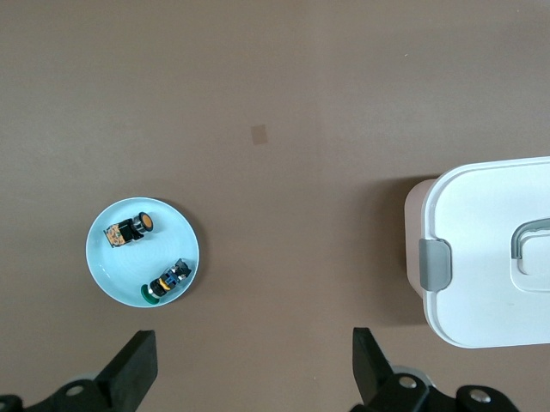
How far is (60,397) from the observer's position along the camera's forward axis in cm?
10.0

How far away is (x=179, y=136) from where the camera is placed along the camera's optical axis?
0.54m

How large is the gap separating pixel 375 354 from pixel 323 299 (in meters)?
0.46

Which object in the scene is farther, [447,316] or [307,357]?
[307,357]

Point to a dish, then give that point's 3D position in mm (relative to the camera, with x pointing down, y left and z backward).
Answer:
(112,266), at (97, 282, -564)

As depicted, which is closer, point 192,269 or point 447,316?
point 447,316

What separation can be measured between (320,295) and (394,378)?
47.2cm

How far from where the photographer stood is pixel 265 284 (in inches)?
22.39

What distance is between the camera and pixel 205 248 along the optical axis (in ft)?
1.84

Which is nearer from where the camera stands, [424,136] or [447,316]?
[447,316]

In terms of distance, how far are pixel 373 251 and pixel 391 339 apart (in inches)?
6.35

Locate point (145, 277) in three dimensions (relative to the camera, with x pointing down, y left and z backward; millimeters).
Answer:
(116, 225, -565)

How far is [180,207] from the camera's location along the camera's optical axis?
21.84 inches

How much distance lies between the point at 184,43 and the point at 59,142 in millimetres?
260

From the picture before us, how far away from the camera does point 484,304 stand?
1.368 ft

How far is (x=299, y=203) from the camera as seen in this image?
553 mm

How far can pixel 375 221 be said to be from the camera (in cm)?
55.7

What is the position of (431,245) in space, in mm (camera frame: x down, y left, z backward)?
(45, -189, -408)
